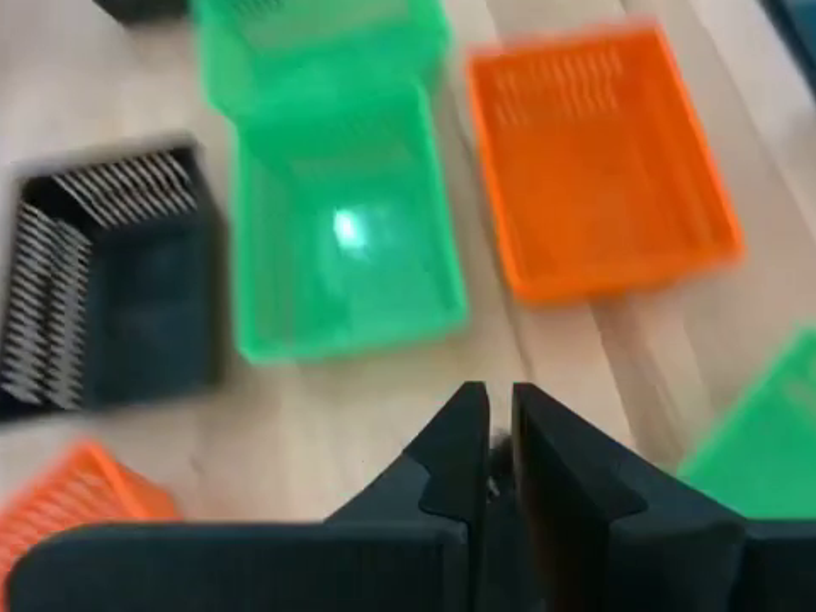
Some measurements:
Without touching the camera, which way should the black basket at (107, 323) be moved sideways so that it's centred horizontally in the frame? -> right
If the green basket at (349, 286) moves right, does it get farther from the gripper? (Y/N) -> N
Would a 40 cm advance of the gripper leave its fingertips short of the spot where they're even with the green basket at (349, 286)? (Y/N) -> N
